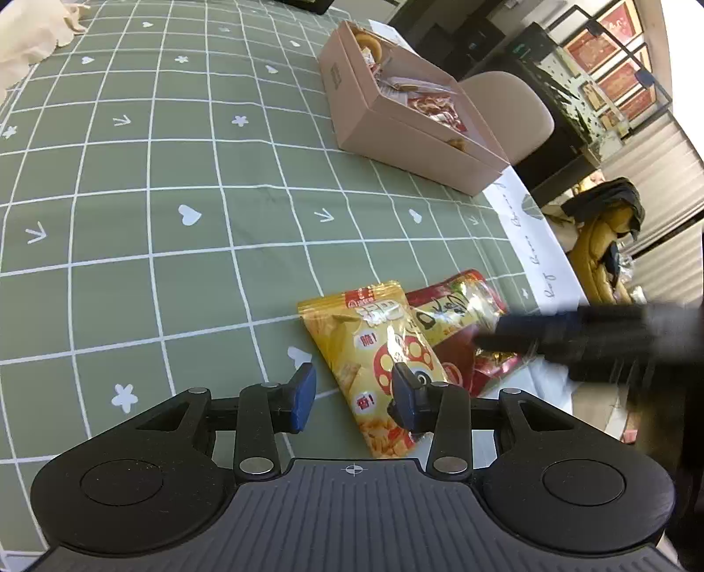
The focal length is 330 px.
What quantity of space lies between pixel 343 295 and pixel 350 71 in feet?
0.740

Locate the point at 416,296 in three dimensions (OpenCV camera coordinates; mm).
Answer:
(47, 5, 236)

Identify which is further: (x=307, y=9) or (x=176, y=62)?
(x=307, y=9)

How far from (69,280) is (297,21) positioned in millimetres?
483

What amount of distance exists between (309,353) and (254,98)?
0.739 ft

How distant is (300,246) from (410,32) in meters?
3.158

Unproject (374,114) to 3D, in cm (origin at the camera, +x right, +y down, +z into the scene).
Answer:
(1.9, -14.5, 24.5)

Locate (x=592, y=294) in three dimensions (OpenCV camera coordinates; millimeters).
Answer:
(1268, 26, 1392)

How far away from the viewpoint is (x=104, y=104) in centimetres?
16.5

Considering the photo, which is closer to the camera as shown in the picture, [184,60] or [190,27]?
[184,60]

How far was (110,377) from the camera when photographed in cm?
11.9

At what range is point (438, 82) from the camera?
0.400 metres

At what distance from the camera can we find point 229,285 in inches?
6.79

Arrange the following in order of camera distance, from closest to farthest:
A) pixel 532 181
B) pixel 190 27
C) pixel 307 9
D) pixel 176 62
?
pixel 176 62 → pixel 190 27 → pixel 307 9 → pixel 532 181

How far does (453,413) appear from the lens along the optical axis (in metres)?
0.080

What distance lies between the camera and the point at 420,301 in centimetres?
23.2

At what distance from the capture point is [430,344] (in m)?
0.216

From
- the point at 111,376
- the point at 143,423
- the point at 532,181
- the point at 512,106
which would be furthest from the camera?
the point at 532,181

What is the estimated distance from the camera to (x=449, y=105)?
14.53 inches

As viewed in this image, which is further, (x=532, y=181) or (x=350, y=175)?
(x=532, y=181)

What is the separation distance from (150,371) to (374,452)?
0.120 metres

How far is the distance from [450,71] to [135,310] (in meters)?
2.424

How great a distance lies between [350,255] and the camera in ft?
0.747
